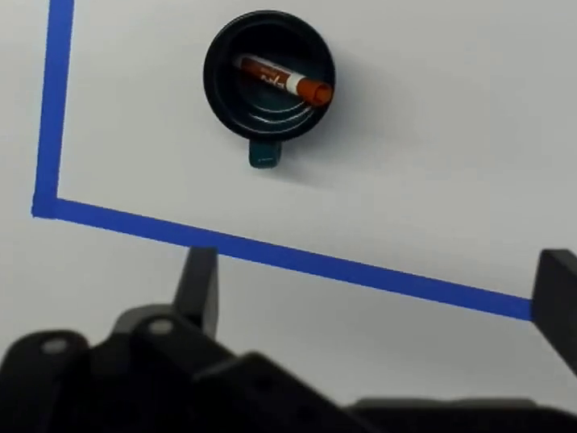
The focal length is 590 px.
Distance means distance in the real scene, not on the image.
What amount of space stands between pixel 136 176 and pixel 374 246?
250mm

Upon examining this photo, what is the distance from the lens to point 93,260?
24.67 inches

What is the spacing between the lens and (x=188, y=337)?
112mm

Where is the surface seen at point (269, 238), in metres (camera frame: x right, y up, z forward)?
(-0.020, -0.022, 0.606)

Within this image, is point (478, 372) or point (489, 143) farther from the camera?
point (478, 372)

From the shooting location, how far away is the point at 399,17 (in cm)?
52.6

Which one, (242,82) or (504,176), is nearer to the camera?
(242,82)

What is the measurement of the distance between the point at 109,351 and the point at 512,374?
609 mm

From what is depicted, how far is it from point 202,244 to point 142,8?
23.8cm

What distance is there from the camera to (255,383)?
3.62 inches

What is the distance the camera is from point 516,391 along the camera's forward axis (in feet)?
2.128

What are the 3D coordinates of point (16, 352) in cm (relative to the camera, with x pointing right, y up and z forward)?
(-4.8, -2.4, 10.4)

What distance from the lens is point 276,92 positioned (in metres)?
0.513

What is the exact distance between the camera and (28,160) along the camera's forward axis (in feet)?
1.945

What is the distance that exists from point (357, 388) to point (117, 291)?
284 millimetres

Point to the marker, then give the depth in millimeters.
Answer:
(273, 78), 474 millimeters

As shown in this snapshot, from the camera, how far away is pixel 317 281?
0.620 m

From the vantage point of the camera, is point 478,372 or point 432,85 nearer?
point 432,85
